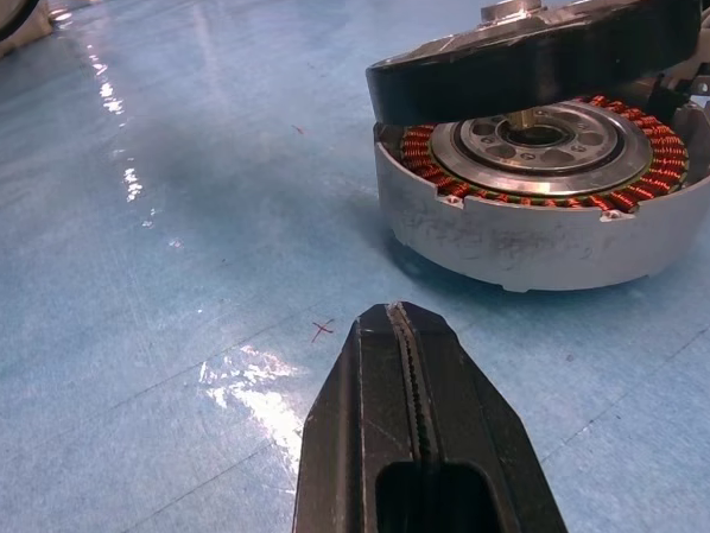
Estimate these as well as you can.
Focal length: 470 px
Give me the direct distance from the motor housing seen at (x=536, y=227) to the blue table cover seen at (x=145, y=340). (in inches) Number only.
4.5
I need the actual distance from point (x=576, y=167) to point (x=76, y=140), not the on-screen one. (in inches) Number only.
10.1
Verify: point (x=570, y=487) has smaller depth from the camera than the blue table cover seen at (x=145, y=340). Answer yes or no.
yes
